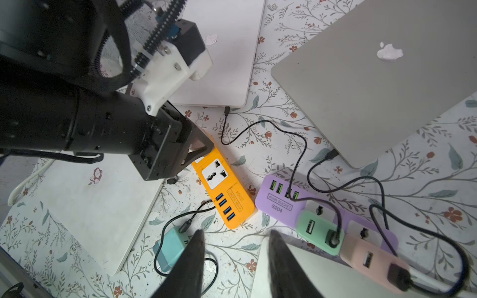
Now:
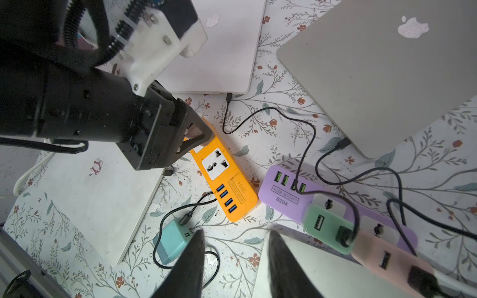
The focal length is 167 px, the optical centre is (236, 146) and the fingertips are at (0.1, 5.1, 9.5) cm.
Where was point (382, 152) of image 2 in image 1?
[367, 162]
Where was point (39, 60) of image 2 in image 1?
[73, 88]
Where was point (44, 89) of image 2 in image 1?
[76, 112]
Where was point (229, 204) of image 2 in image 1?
[227, 212]
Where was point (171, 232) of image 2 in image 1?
[171, 239]
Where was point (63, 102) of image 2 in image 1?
[89, 123]
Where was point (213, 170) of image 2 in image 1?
[213, 179]
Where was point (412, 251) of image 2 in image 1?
[393, 252]
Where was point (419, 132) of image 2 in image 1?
[398, 145]
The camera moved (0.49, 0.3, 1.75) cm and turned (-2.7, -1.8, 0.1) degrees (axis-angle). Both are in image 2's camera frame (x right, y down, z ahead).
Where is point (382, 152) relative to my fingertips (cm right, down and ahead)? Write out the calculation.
Match in image 1: (367, 162)
Lens distortion: small
Corrected for the turn = (367, 162) rotated by (2.7, 1.8, -0.1) degrees = (375, 154)
Shift in x = 375 - 382 = -7 px, too small to triangulate
Estimated depth: about 20.6 cm
Right of the camera: about 18.2 cm
Down from the camera: about 0.7 cm
From the fingertips = (right, down, depth) - fingertips = (18.2, 0.7, 20.6) - (0.1, 5.1, 9.5) = (18.1, -4.4, 11.1) cm
Would closing now pinch that exact spot? no
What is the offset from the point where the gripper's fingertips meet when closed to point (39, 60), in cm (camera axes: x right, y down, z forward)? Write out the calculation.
Match in image 1: (73, 88)
Lens distortion: small
Corrected for the turn = (73, 88) rotated by (2.7, 1.8, -0.1) degrees = (80, 81)
Shift in x = 80 - 39 = 41 px
Pixels from centre = 80 - 236 = -156 px
Depth = (focal length * move right - pixels from centre * move ahead) / shift = (167 * 0.49 - (-156) * 1.75) / 41 = (81.83 - (-273)) / 41 = 354.83 / 41 = 8.7 cm
Right of the camera: about -10.2 cm
Down from the camera: about -4.1 cm
From the fingertips = (right, down, depth) - fingertips = (-10.2, -4.1, 8.7) - (0.1, 5.1, 9.5) = (-10.3, -9.2, -0.8) cm
Would closing now pinch that exact spot? no
